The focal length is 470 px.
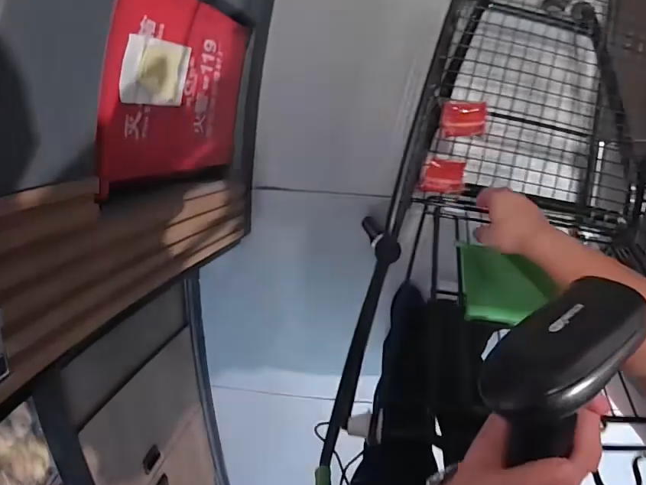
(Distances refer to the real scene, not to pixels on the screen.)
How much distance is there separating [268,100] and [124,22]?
58.3cm

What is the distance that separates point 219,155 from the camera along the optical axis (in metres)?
1.02

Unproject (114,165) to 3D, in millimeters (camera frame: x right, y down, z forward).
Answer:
(-328, -119, 666)

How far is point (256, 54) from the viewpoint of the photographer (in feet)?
3.65

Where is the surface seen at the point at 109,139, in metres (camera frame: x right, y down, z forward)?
(-0.328, -0.152, 0.637)

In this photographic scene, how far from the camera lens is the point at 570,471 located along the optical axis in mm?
211

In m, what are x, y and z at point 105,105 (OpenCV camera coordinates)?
(-0.329, -0.196, 0.613)

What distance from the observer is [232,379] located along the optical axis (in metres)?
1.33

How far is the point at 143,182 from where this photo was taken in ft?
2.49

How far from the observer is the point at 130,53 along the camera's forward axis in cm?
64.7

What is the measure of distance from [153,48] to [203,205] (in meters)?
0.34

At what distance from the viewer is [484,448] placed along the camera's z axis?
250 mm

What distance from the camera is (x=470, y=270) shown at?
57.2 cm

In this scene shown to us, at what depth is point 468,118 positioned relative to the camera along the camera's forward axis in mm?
704
